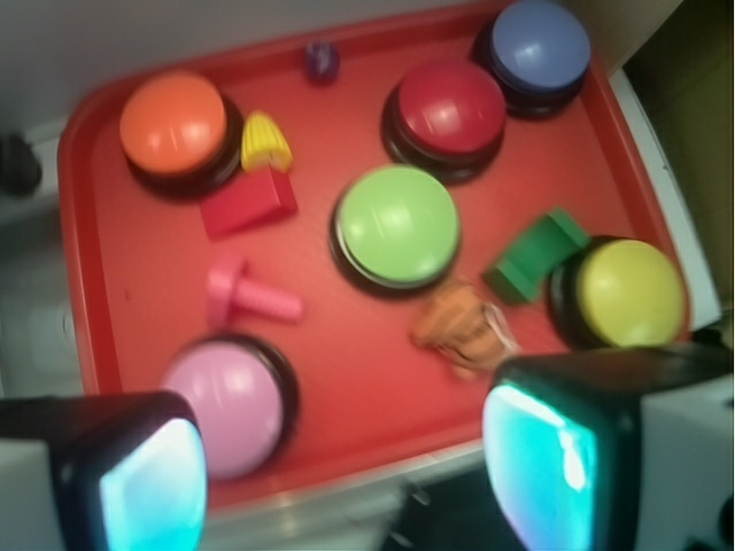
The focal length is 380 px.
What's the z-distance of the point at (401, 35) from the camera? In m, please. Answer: 0.275 metres.
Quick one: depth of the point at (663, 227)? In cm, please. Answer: 25.7 centimetres.
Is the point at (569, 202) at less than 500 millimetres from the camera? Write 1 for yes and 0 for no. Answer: 1
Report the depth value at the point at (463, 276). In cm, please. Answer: 25.6 centimetres.
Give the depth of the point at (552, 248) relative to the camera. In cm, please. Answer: 24.1 centimetres.
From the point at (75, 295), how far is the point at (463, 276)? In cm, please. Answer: 25.7 centimetres.
